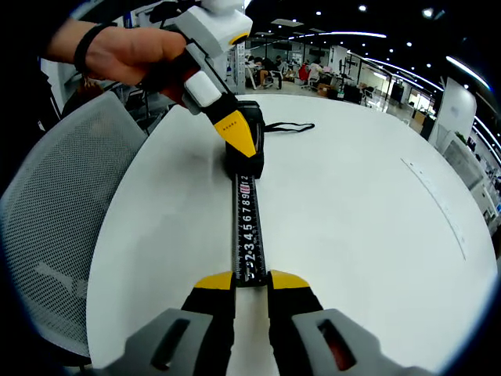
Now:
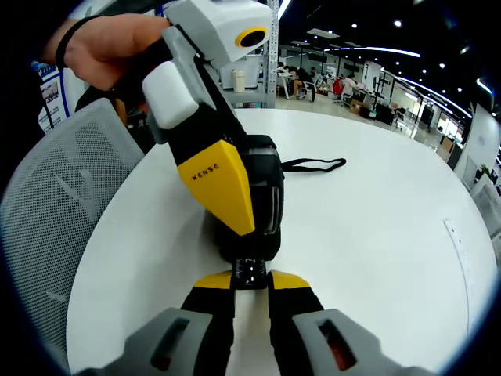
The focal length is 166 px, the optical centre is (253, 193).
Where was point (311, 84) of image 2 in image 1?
[278, 73]
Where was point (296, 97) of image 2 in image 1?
[263, 86]
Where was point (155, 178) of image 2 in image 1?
[165, 149]
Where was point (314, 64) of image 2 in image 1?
[279, 53]
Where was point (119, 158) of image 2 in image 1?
[126, 142]
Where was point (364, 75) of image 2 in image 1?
[330, 59]
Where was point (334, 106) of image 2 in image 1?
[302, 91]
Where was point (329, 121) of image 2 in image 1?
[295, 99]
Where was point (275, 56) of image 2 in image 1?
[242, 49]
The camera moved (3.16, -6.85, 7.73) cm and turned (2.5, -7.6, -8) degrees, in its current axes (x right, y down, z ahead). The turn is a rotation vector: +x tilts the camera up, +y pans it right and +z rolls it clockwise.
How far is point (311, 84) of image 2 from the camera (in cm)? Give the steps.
Same point in image 1: (278, 73)
Lens distortion: too large to triangulate
Depth by eye ≈ 340.7 cm
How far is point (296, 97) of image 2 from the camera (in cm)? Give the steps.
Same point in image 1: (263, 86)
Lens distortion: too large to triangulate
Depth by eye ≈ 361.2 cm
